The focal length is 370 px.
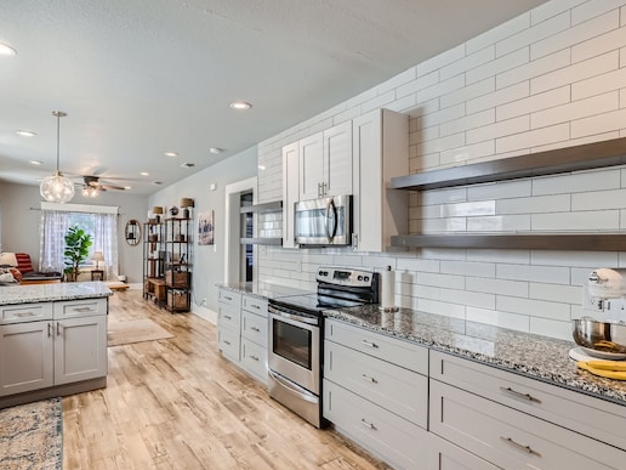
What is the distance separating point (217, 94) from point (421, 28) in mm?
1710

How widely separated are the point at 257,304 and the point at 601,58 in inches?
114

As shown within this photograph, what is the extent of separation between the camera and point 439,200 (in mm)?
2542

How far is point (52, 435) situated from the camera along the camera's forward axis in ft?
8.35

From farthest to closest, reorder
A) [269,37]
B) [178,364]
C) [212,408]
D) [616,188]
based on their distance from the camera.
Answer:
[178,364] → [212,408] → [269,37] → [616,188]

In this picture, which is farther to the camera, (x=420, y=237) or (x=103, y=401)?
(x=103, y=401)

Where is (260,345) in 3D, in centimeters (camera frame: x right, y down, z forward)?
(-49, 103, 343)

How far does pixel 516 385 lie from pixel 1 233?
1069 centimetres

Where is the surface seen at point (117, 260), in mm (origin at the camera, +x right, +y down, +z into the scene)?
(-5324, 697, 9960)

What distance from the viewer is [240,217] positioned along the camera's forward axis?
5681mm

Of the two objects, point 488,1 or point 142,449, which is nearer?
point 488,1

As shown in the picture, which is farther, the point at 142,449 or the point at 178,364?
the point at 178,364

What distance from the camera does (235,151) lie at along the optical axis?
5.14 metres

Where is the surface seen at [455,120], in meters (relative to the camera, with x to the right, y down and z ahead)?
(0.92, -0.74, 2.46)

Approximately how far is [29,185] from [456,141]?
9.89 meters

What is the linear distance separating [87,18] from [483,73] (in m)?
2.32

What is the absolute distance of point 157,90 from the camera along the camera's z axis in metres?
3.05

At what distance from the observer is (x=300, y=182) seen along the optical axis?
11.1ft

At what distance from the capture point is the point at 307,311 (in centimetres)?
273

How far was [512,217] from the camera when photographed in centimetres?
214

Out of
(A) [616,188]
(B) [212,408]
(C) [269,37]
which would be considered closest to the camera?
(A) [616,188]

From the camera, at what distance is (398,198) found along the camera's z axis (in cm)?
267

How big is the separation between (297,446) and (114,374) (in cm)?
229
